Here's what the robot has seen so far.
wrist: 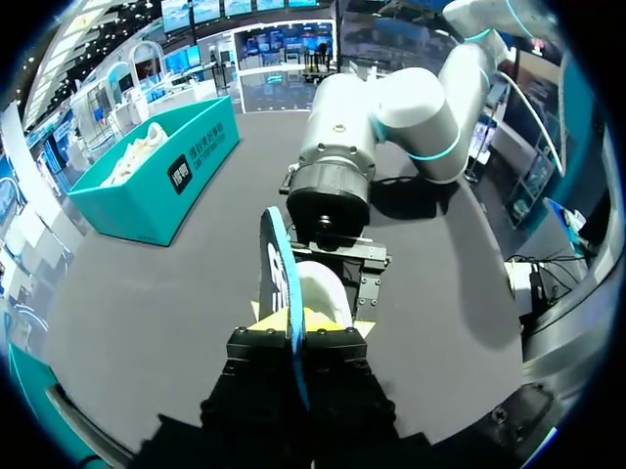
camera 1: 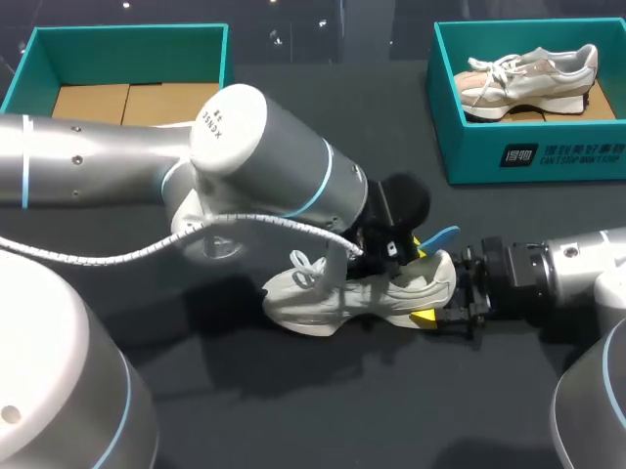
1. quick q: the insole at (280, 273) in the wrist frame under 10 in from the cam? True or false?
true
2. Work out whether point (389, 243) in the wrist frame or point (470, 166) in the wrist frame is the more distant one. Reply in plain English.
Between point (389, 243) in the wrist frame and point (470, 166) in the wrist frame, the more distant from the lens is point (470, 166) in the wrist frame.
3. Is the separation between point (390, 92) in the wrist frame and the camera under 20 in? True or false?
true
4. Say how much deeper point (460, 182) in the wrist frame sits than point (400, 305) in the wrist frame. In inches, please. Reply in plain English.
The distance from the camera to point (460, 182) in the wrist frame exceeds that to point (400, 305) in the wrist frame by 6.3 in.
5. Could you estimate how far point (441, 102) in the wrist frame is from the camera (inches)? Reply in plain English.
Judging by eye, point (441, 102) in the wrist frame is 6.3 in from the camera.
